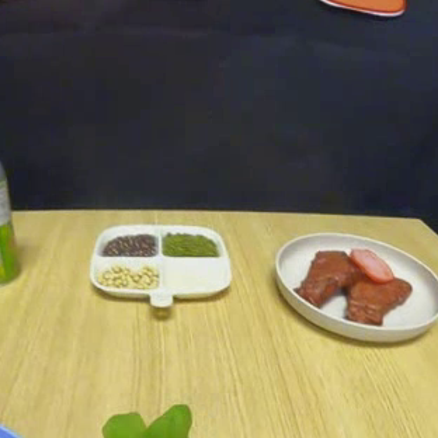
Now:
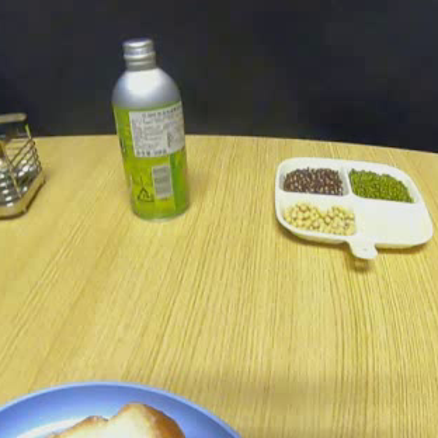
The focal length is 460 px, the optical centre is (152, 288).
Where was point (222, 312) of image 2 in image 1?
[35, 358]
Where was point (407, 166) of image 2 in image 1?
[222, 225]
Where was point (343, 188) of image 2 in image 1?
[155, 250]
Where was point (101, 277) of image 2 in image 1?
out of view
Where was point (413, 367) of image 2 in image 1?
[205, 393]
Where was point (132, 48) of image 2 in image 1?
out of view
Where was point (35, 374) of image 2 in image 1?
out of view
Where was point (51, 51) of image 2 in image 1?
out of view
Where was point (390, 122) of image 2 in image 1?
[213, 186]
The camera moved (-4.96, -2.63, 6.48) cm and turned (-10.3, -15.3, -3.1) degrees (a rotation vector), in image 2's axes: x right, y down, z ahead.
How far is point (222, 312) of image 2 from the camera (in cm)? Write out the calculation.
In image 1: (35, 358)
Lens distortion: too large to triangulate
Depth by eye ≈ 34.8 cm
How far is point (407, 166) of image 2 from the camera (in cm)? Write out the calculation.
In image 1: (222, 225)
Lens distortion: too large to triangulate
Depth by eye ≈ 50.2 cm
